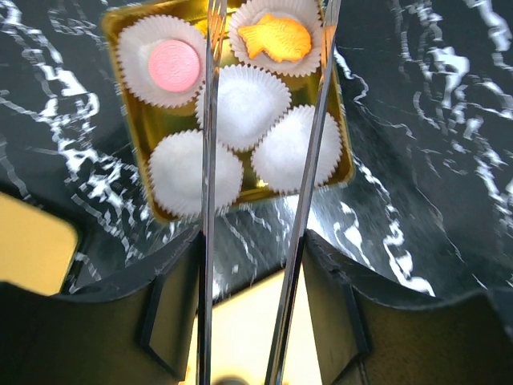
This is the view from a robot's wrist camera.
**Question:** To drag the pink cookie seen at (173, 63) toward the middle of the image, which side of it do you hold, left or right?
1. left 2. right
**Answer:** 2.

**Question:** Suppose the orange fish-shaped cookie seen at (282, 38) leans over sideways onto the pink cookie seen at (173, 63). Which side of the orange fish-shaped cookie seen at (282, 38) should be propped, right or left, camera's view?
1. left 2. right
**Answer:** 1.

**Question:** Dragging the yellow tray seen at (150, 123) to the left in the image: toward the centre or away from the centre?
1. away from the centre 2. toward the centre
**Answer:** 1.

